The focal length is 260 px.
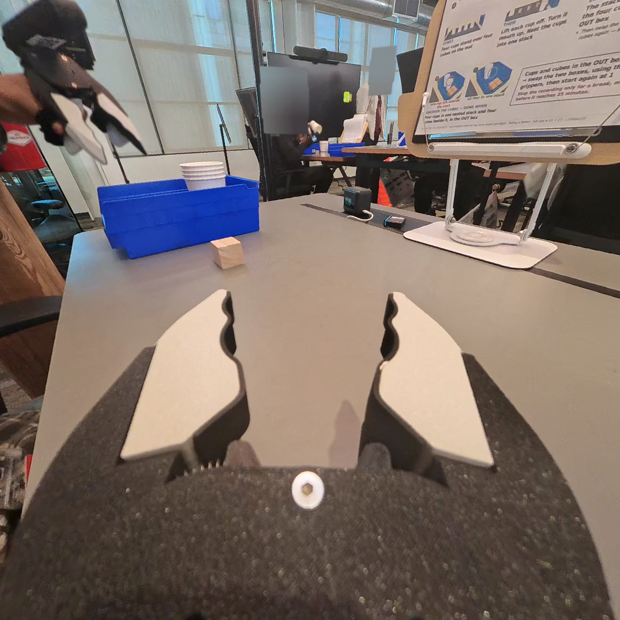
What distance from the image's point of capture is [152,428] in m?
0.063

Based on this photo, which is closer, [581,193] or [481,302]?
[481,302]

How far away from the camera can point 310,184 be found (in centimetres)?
265.2

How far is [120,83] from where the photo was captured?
3719 mm

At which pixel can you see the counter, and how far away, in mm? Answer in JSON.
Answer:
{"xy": [335, 285], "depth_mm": 375}

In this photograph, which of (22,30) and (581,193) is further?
(581,193)

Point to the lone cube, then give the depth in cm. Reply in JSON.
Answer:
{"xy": [227, 252], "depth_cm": 41.9}

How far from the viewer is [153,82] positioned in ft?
12.830

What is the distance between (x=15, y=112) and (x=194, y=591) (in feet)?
2.033

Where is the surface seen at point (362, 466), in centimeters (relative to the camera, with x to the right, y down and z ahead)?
(1.1, 3.4, 5.6)

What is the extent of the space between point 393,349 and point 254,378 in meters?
0.169

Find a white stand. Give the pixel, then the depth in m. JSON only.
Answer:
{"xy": [480, 244], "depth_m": 0.471}

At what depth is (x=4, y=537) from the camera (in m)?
0.214

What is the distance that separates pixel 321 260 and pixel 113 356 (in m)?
0.319

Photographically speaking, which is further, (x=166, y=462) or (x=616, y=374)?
(x=616, y=374)

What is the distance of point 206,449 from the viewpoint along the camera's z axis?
65 mm

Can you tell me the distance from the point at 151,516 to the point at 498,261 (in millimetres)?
509

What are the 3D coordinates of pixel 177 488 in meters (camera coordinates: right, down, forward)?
(-0.025, 0.033, 0.049)

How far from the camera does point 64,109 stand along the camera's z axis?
36.3 centimetres

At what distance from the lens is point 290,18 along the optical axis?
13.666 feet

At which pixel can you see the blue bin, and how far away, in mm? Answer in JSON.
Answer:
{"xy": [178, 214], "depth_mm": 481}
